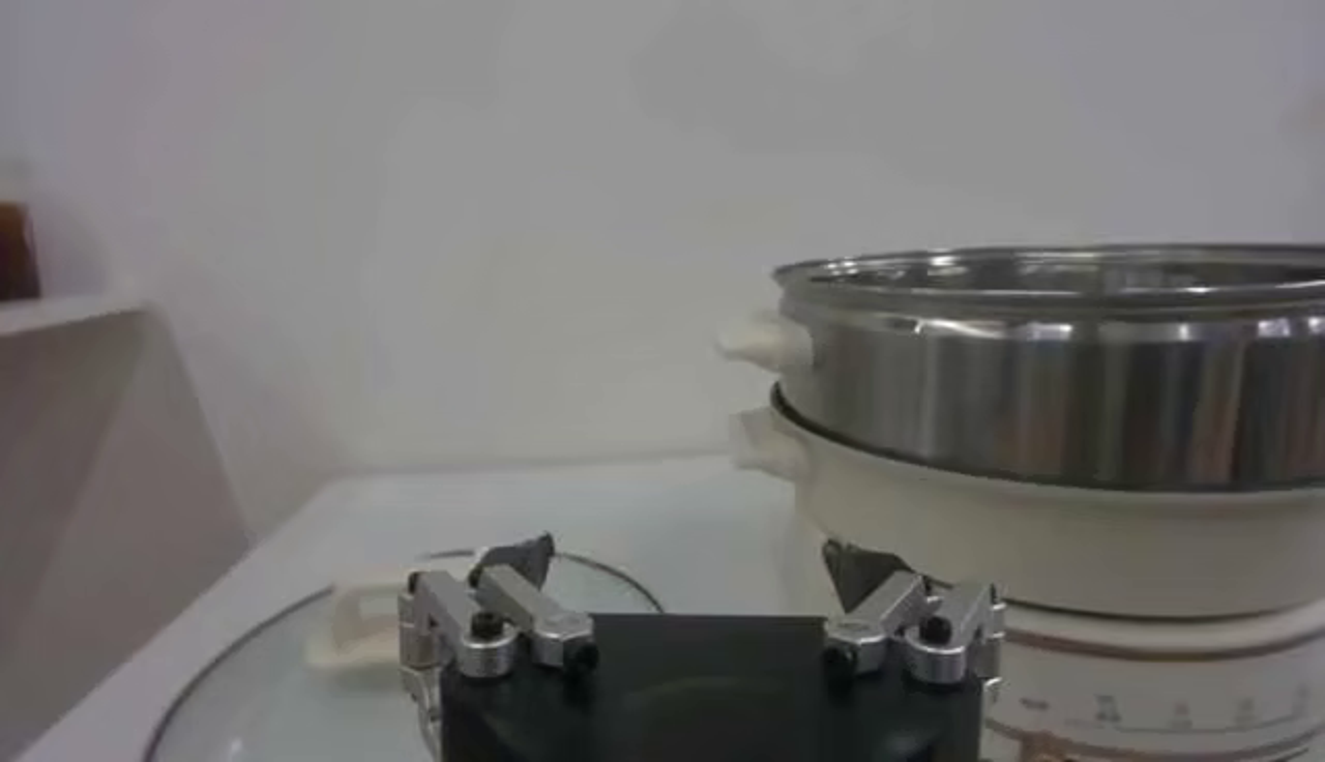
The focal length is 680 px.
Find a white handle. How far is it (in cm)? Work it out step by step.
Location: (771, 342)
Endpoints: (717, 342), (812, 342)
Apparent size = 812 - 717 = 95 px
True size ≈ 4.8 cm
Distance = focal length * true size / apparent size = 680 * 4.8 / 95 = 34.4 cm
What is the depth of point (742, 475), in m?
0.668
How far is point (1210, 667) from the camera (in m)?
0.260
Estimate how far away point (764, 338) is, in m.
0.344
